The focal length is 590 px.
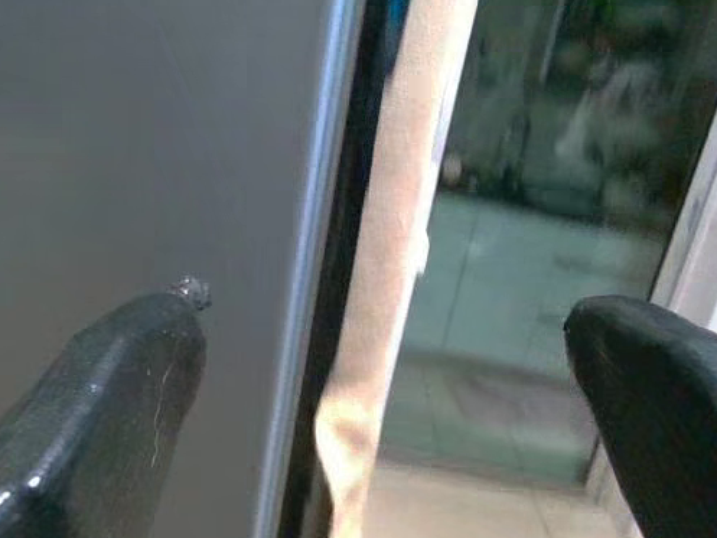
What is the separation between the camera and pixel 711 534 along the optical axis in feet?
0.214

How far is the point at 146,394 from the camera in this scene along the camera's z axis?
74mm

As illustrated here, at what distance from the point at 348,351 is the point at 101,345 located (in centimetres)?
13.7

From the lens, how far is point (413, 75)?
7.23 inches

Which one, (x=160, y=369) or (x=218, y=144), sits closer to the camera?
(x=160, y=369)

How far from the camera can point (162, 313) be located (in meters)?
0.085

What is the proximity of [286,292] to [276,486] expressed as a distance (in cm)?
7.8

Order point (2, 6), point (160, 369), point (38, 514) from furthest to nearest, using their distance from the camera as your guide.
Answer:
point (2, 6), point (160, 369), point (38, 514)

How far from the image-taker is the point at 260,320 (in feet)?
0.643

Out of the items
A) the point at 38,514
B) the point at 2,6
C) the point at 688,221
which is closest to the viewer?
the point at 38,514

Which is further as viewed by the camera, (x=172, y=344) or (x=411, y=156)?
(x=411, y=156)

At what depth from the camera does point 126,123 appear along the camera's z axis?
175 millimetres

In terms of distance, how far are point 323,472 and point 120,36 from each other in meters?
0.166

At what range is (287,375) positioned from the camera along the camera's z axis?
8.03 inches

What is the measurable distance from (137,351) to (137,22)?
0.425ft

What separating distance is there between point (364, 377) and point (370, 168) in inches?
3.00

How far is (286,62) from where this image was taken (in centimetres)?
17.2

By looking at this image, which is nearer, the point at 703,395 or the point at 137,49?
the point at 703,395

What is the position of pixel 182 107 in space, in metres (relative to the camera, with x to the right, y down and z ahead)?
(-0.053, -0.049, 0.174)

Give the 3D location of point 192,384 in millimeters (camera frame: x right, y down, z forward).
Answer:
(-27, 19, 94)

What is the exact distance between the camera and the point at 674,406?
71 millimetres

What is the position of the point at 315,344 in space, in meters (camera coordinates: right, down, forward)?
(-0.015, 0.027, 0.204)
